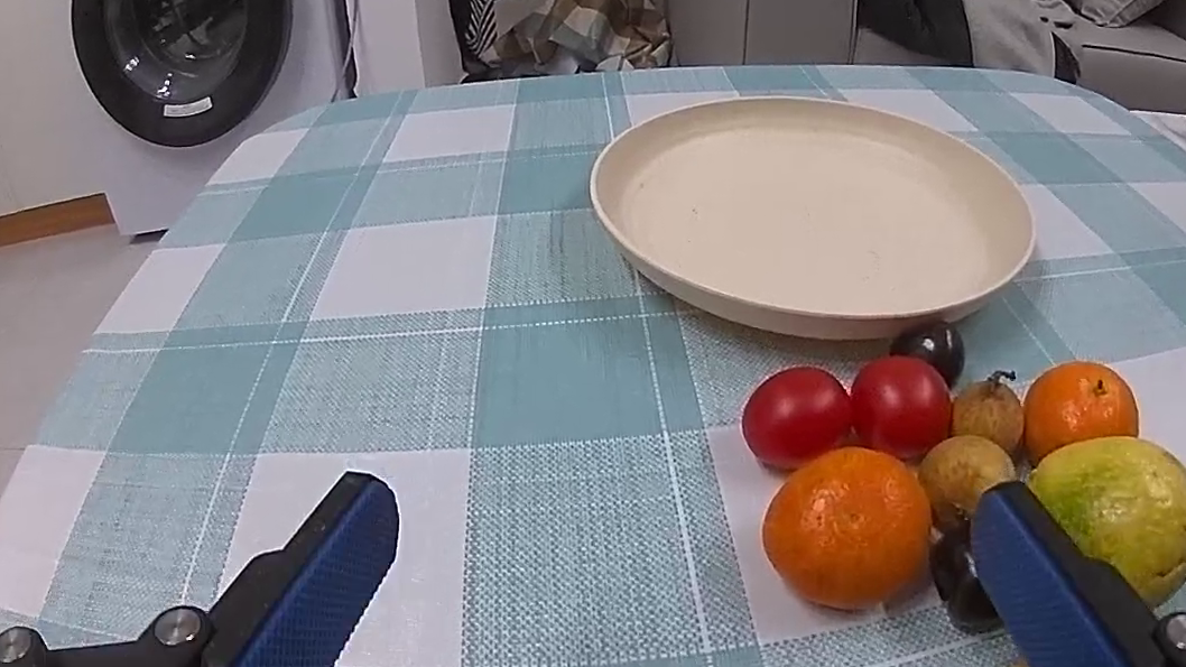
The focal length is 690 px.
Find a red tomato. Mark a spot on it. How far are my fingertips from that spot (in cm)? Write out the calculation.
Where the fingertips would meet: at (681, 460), depth ≈ 13.1 cm
Red tomato: at (798, 416), depth ≈ 18.9 cm
Ahead = object depth - fingertip depth = 18.9 - 13.1 = 5.8 cm
Right of the fingertips ≈ 3.3 cm
Down from the fingertips ≈ 0.3 cm
Total distance = √(ahead² + right² + down²) = √(5.8² + 3.3² + 0.3²) = 6.7 cm
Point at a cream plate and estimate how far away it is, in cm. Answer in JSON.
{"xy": [811, 219], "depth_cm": 31.6}
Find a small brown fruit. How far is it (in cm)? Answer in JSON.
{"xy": [984, 410], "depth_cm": 19.0}
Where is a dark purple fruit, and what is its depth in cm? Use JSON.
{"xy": [935, 344], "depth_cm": 21.6}
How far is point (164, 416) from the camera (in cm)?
20.5
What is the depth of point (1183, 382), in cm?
22.5
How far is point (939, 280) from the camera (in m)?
0.276
